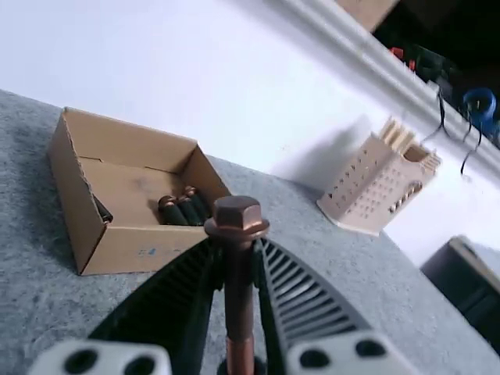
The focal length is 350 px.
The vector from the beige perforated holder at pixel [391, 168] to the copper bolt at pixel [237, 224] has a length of 0.51 meters.
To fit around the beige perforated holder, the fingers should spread 0.19 meters.
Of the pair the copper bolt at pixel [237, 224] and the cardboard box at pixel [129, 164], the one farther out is the cardboard box.
